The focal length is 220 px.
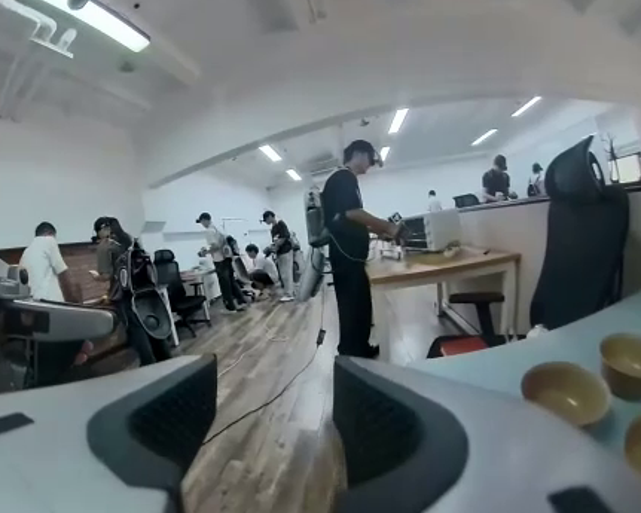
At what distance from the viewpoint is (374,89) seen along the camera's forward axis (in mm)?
2014

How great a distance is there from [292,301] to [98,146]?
363.2cm

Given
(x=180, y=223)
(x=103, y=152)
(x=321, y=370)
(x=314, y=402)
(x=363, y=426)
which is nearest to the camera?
(x=363, y=426)

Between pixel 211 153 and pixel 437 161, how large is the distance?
448.3cm

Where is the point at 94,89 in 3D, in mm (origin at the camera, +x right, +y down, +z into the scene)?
(-2519, -1986, 1370)

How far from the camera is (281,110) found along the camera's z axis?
2126 millimetres

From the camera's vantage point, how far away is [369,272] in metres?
1.236

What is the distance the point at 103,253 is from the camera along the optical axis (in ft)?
4.459

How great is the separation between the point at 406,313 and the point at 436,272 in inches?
58.77

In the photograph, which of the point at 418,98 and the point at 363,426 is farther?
the point at 418,98

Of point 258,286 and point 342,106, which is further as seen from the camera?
point 258,286

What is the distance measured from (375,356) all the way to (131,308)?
1954 millimetres

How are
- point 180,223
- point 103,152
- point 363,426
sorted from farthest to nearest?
point 180,223 > point 103,152 > point 363,426

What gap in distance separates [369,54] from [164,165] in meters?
2.838

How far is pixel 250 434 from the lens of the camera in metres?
1.002

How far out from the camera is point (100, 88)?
1.407 m

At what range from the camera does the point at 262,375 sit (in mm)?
1596

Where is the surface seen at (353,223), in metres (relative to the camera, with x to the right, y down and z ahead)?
(0.204, -0.200, 1.386)

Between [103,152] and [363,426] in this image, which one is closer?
[363,426]

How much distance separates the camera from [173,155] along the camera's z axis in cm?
231.5

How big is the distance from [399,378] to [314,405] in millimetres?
1460

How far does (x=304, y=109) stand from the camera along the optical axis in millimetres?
2105

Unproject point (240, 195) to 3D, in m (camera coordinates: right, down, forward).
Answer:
(-1.817, -1.417, 4.798)
